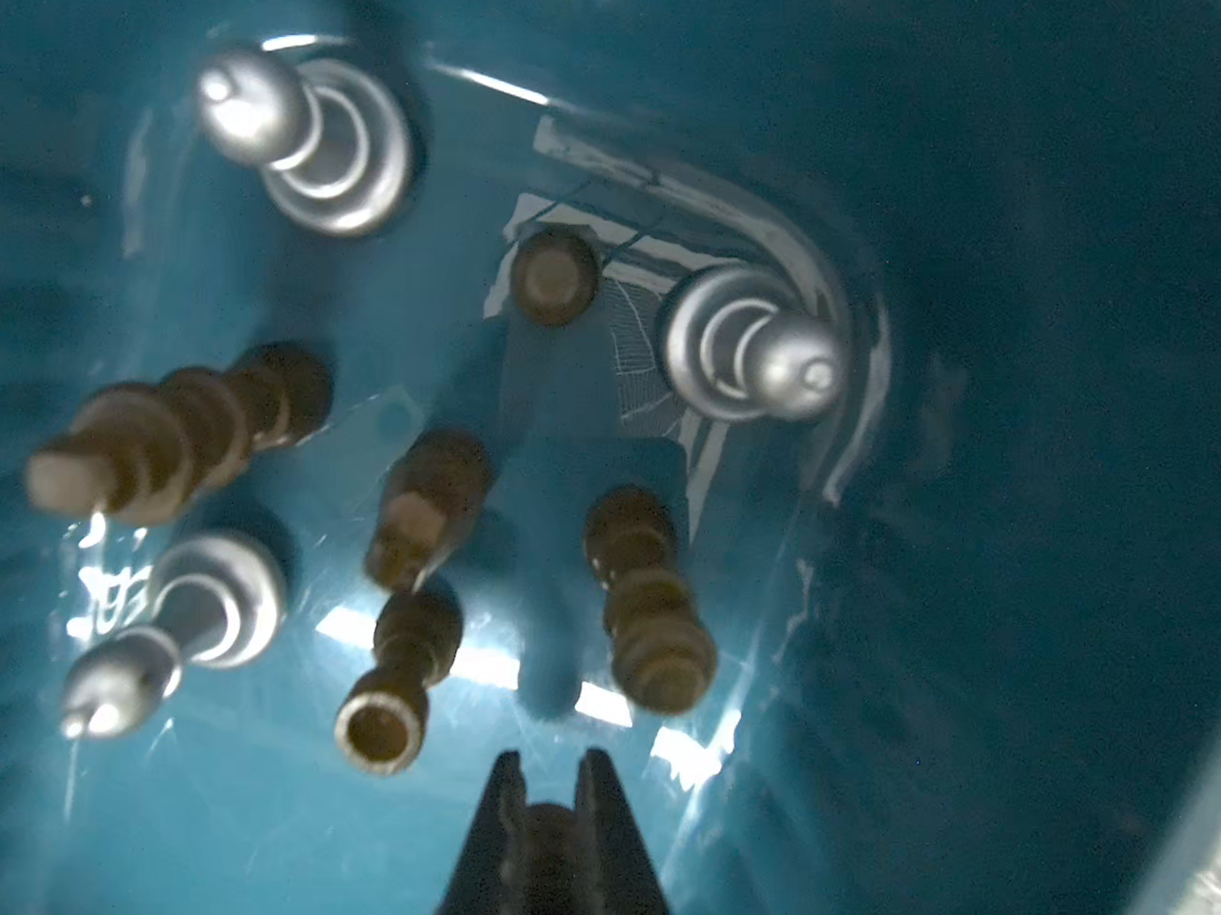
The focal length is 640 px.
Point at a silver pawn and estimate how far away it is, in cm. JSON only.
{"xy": [310, 125], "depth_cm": 8.4}
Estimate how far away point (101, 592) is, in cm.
12.4
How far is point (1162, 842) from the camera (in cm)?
6.5
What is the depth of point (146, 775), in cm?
13.1
